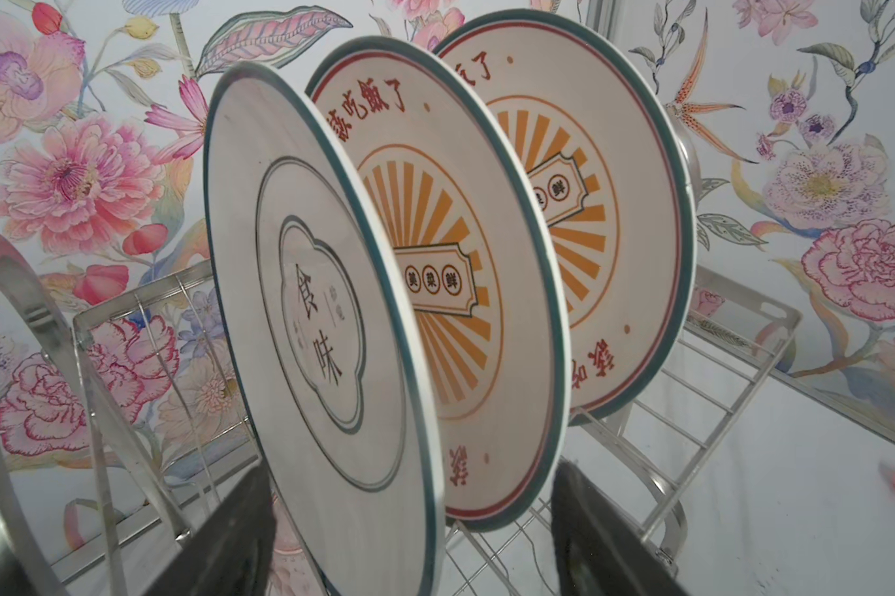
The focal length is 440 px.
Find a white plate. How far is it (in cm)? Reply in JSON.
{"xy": [422, 138], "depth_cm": 16.8}
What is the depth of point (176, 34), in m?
0.37
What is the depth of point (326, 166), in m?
0.12
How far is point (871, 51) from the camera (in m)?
0.48
